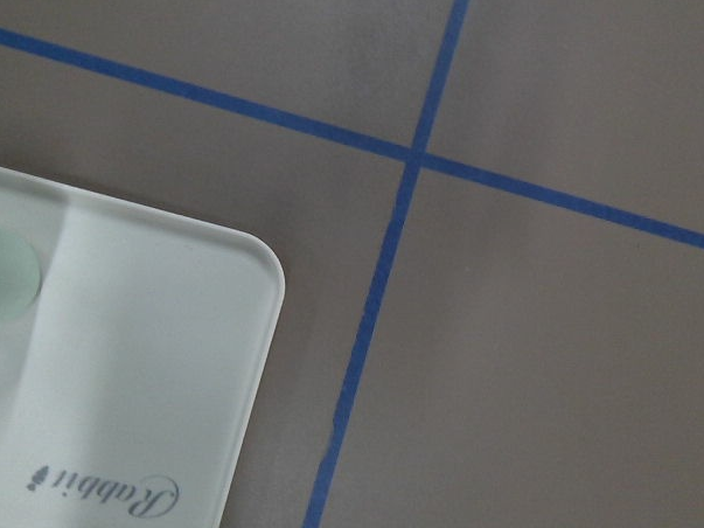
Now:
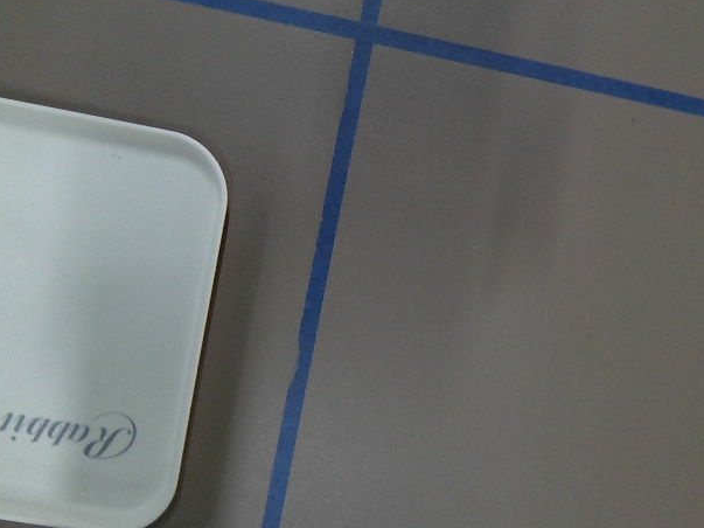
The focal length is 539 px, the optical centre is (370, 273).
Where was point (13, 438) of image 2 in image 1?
[64, 494]
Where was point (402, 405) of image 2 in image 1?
[420, 485]
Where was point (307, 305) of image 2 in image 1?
[344, 389]
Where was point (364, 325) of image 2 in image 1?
[393, 410]
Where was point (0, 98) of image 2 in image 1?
[91, 188]
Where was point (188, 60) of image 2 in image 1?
[259, 167]
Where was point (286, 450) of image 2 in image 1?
[313, 520]
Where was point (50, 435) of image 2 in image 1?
[99, 493]
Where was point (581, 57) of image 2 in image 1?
[594, 192]
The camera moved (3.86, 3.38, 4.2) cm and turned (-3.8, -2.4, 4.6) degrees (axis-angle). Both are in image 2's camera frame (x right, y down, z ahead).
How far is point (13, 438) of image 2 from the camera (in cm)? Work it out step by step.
In image 1: (64, 494)
Lens distortion: small
Corrected for the turn = (64, 494) rotated by (3.8, 2.4, -4.6) degrees = (117, 471)
Disparity in x = 117 - 13 = 104 px
Pixels from centre = 117 - 370 = -253 px
Depth = (focal length × move right - pixels from centre × move ahead) / disparity = (539 × 3.86 - (-253) × 4.2) / 104 = (2080.54 - (-1062.6)) / 104 = 3143.14 / 104 = 30.2 cm
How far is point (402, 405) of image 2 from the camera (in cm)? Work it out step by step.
In image 1: (420, 485)
Lens distortion: small
Corrected for the turn = (420, 485) rotated by (3.8, 2.4, -4.6) degrees = (457, 440)
Disparity in x = 457 - 402 = 55 px
Pixels from centre = 457 - 370 = 87 px
Depth = (focal length × move right - pixels from centre × move ahead) / disparity = (539 × 3.86 - 87 × 4.2) / 55 = (2080.54 - 365.4) / 55 = 1715.14 / 55 = 31.2 cm
